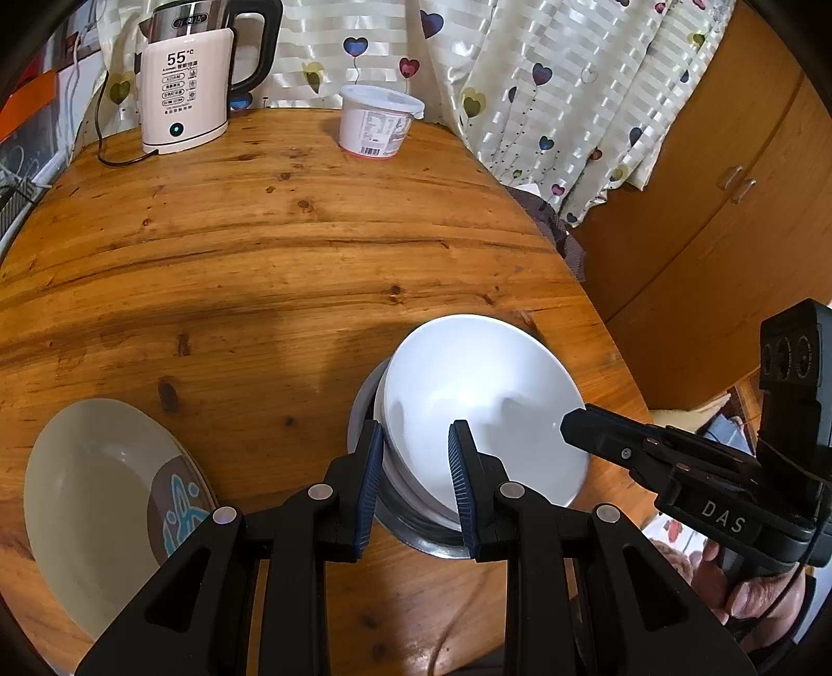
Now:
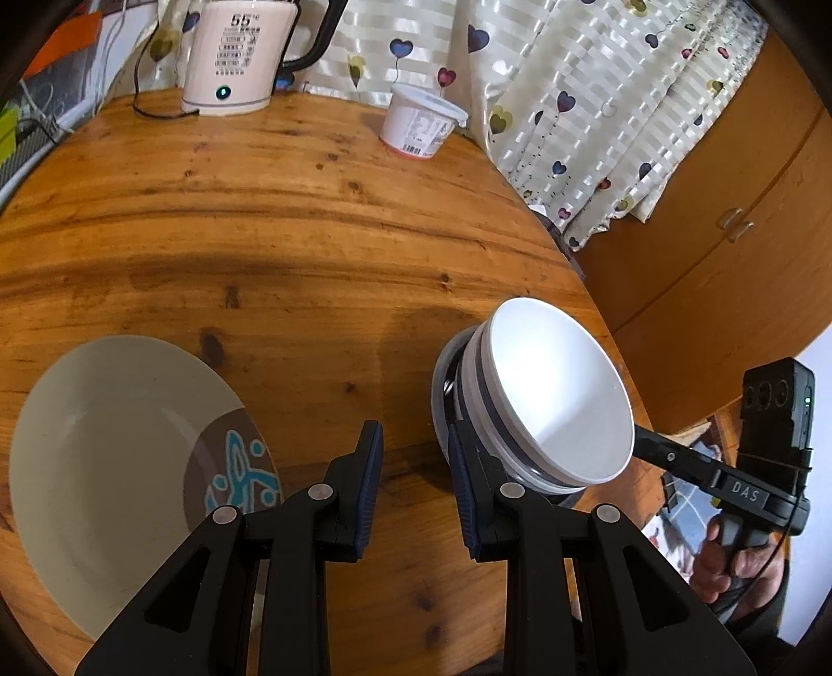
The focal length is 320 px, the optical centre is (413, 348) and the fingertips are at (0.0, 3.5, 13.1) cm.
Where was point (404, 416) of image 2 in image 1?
[341, 445]
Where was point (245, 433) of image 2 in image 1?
[184, 477]
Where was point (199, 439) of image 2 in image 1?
[153, 482]
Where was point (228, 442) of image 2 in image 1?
[172, 484]
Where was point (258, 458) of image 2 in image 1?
[194, 498]
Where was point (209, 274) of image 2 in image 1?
[164, 325]
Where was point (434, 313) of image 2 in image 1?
[381, 331]
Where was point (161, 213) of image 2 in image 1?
[123, 269]
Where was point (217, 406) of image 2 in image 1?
[163, 455]
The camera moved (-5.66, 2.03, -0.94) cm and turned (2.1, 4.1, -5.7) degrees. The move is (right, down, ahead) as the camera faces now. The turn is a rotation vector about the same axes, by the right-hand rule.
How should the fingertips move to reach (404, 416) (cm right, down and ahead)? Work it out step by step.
Match in image 1: (341, 445)
Lens distortion: small
Corrected for the turn = (341, 445) rotated by (-2.1, -4.1, 5.7) degrees = (305, 451)
Shift in x = 305 - 404 = -99 px
Pixels from centre = 305 - 413 = -108 px
Depth = (focal length * move right - pixels from centre * move ahead) / shift = (320 * (-5.66) - (-108) * (-0.94)) / (-99) = (-1811.2 - 101.52) / (-99) = -1912.72 / (-99) = 19.3 cm
Right of the camera = (x - centre x) * depth / focal length = (404 - 413) * 19.3 / 320 = -0.5 cm
Down from the camera = (y - centre y) * depth / focal length = (416 - 348) * 19.3 / 320 = 4.1 cm
Offset = (right, down, depth) - fingertips = (-0.5, 4.1, 19.3) - (0.0, 3.5, 13.1) = (-0.5, 0.6, 6.2) cm
If I closed now, would that point be between the fingertips? no
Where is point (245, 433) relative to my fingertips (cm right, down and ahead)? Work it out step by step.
Match in image 1: (184, 477)
Lens distortion: too large to triangulate
Depth ~ 11.8 cm
Right of the camera ~ -7.1 cm
Down from the camera ~ 3.6 cm
Offset = (right, down, depth) - fingertips = (-7.1, 3.6, 11.8) - (0.0, 3.5, 13.1) = (-7.1, 0.1, -1.3) cm
If I closed now, would that point be between the fingertips? no
